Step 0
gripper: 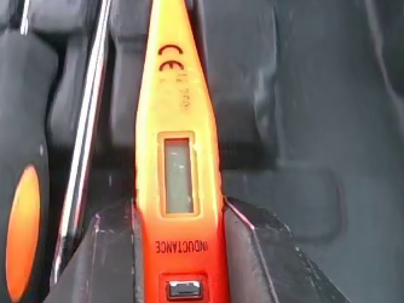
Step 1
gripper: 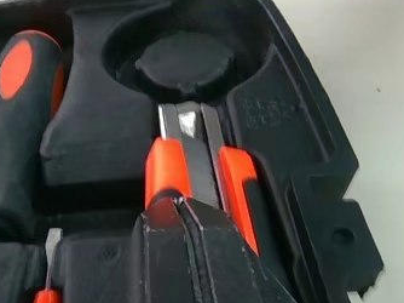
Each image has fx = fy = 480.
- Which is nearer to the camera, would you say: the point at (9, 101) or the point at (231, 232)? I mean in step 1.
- The point at (231, 232)
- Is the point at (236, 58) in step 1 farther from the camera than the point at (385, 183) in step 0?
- Yes
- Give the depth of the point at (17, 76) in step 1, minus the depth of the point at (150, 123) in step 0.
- 2.6 inches
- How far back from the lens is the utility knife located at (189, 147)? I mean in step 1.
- Roughly 5.4 inches
